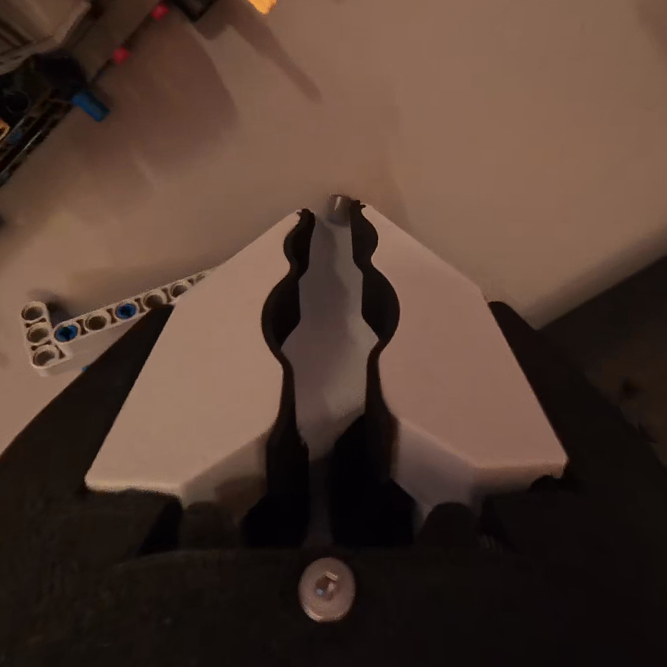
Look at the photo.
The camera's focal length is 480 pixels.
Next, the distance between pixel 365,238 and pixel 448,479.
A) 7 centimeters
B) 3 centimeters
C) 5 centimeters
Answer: A)
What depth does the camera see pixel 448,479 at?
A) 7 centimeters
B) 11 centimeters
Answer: A)
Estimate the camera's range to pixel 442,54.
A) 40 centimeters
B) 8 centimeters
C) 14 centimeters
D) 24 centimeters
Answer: C)
